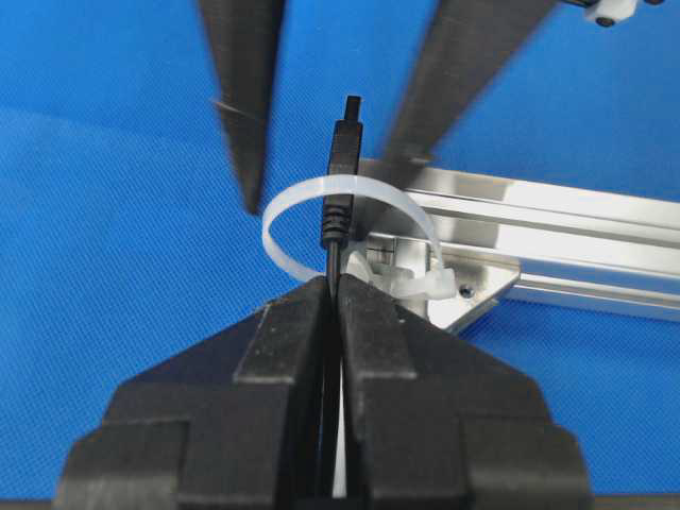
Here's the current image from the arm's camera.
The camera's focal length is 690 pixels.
Seen from the camera, the spot at 189,53 lies at a depth of 0.263 meters.
The camera's distance to the spot at 126,391 comes out to 0.090 meters.
Depth comparison of the spot at 437,389 and the spot at 405,155: the farther is the spot at 405,155.
